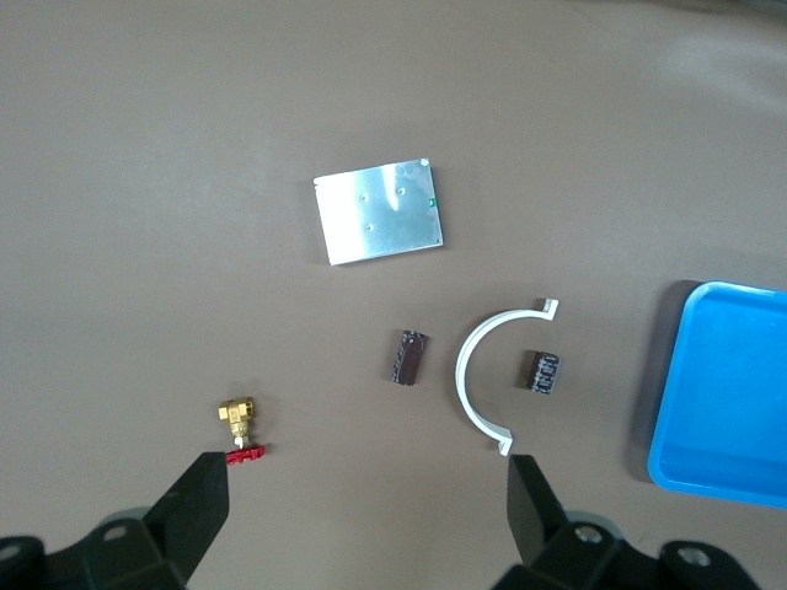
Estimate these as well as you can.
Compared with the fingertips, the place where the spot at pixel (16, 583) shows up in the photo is lower.
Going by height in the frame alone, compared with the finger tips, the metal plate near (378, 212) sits higher.
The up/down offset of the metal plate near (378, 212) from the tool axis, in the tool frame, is 128 mm up.
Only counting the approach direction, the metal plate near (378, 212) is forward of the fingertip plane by 383 mm.
